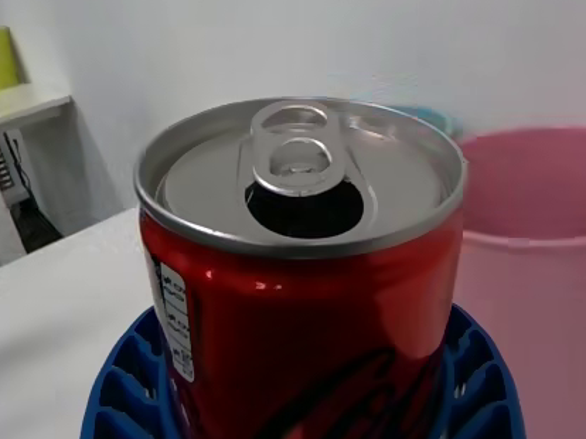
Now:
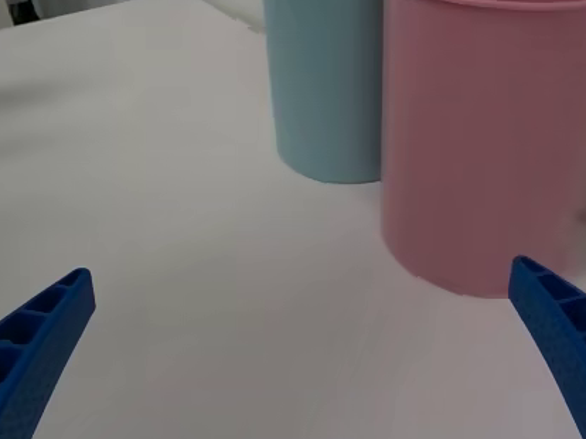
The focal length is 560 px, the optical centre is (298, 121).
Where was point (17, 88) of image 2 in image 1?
[30, 335]
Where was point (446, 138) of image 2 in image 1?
[524, 380]
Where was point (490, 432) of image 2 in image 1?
out of view
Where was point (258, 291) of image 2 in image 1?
out of view
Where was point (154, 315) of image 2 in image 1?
out of view
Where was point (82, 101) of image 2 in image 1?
[102, 341]
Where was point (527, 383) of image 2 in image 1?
out of view
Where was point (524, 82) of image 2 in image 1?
out of view
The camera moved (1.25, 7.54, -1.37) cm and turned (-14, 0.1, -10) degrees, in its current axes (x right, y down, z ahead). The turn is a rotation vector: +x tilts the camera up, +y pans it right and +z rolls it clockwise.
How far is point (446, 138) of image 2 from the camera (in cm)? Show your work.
Match in image 1: (524, 380)
Lens distortion: small
With the camera's turn undone = (524, 380) rotated by (14, -0.1, 10) degrees = (471, 260)
Shift in y = 260 − 138 = 122 px
Pixels from centre = 260 − 121 = 139 px
Depth = (focal length × move down − pixels from centre × move ahead) ÷ shift = (560 × 7.54 − 139 × (-1.37)) ÷ 122 = (4222.4 − (-190.43)) ÷ 122 = 4412.83 ÷ 122 = 36.2 cm
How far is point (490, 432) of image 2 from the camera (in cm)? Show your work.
Match in image 1: out of view, so can't triangulate
Depth ≈ 31.6 cm
